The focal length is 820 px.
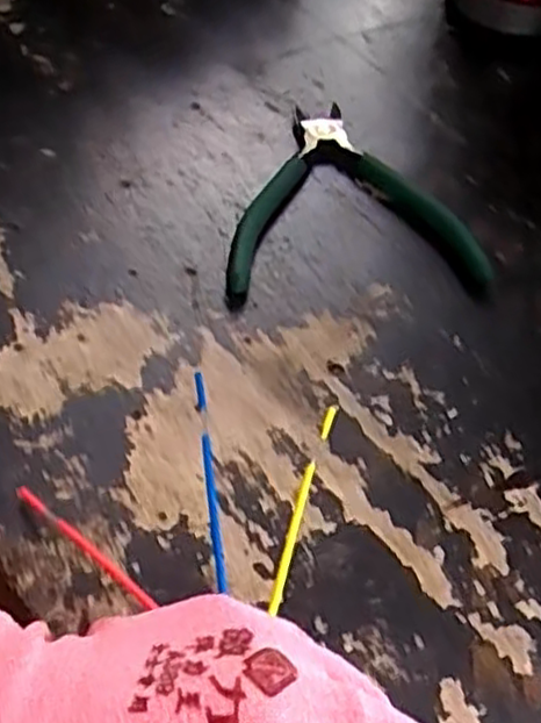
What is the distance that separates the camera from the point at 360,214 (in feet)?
1.451

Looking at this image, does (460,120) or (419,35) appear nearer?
(460,120)

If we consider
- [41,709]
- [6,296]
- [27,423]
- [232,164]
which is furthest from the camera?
[232,164]

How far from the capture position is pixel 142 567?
0.314m

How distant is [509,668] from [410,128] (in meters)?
0.308

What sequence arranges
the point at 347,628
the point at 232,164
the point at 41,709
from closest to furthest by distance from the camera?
the point at 41,709, the point at 347,628, the point at 232,164

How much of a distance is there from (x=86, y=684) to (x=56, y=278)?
23.4 centimetres

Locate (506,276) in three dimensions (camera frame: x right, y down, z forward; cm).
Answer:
(12.3, -4.5, 42.9)

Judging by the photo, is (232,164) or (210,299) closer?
(210,299)

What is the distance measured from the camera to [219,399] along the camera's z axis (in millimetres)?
369

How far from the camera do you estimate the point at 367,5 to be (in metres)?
0.558

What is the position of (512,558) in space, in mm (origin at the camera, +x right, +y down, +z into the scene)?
(97, 79, 330)

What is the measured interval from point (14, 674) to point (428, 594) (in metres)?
0.168

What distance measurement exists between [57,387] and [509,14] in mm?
392

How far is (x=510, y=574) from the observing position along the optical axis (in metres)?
0.326

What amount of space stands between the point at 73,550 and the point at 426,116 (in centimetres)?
33.0

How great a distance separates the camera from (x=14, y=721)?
20.0 centimetres

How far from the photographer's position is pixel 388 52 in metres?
0.539

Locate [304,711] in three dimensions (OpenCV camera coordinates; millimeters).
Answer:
(8, 86, 201)

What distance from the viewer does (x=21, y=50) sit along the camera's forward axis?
1.672ft

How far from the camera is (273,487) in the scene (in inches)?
13.38

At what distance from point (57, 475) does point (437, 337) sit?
0.188 metres

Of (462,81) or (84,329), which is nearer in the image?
(84,329)
